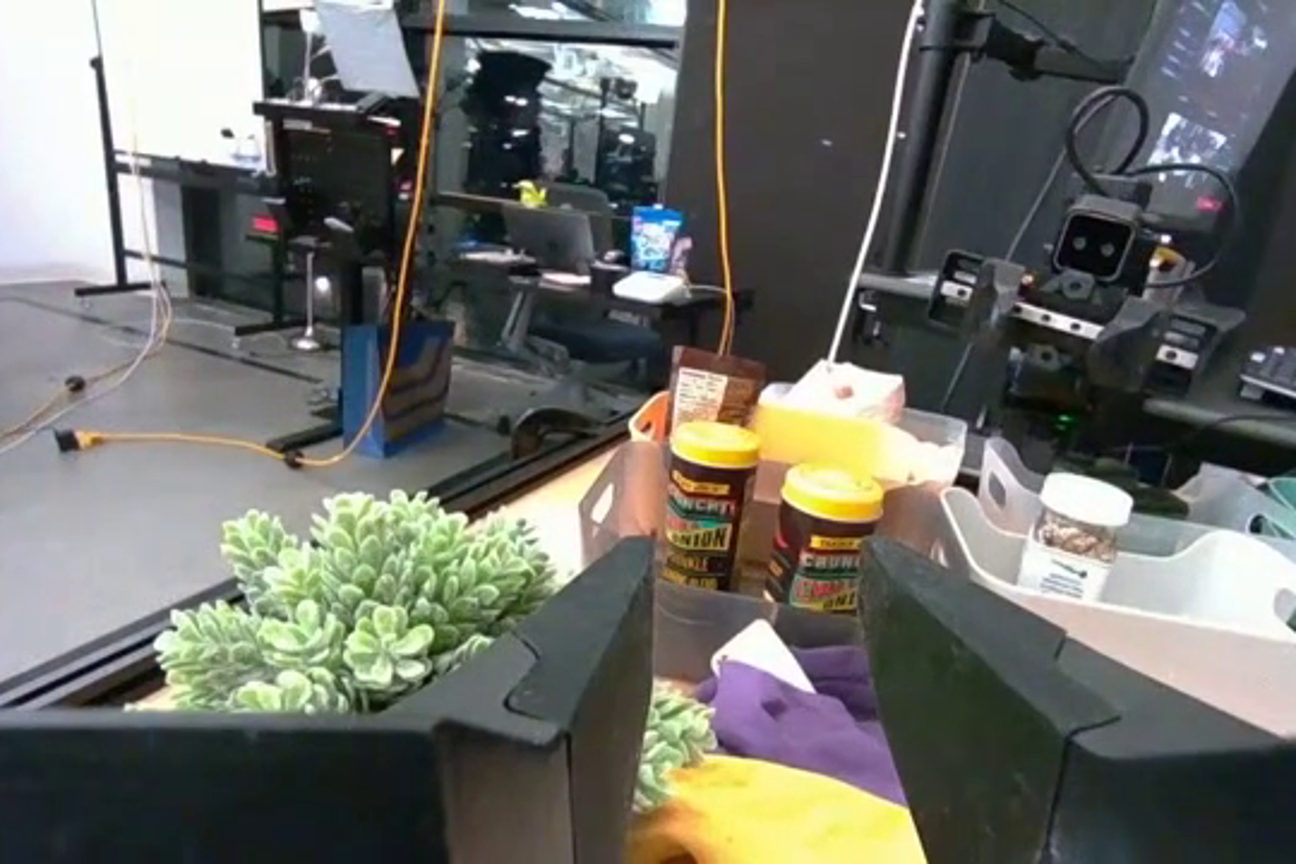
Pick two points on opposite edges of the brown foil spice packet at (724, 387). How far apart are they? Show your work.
Actual size ≈ 7.1 cm
Opposite edges: (670, 387), (762, 387)
Size in the image = 762 − 670 = 92 px
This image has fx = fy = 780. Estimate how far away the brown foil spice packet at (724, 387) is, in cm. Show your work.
Depth = focal length × actual size / size in the image = 780 × 7.1 / 92 = 60.2 cm
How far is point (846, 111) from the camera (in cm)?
244.2
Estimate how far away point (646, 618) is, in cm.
9.2
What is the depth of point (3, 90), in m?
3.634
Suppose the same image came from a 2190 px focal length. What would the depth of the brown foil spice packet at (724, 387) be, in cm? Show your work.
Depth = focal length × actual size / size in the image = 2190 × 7.1 / 92 = 169.0 cm
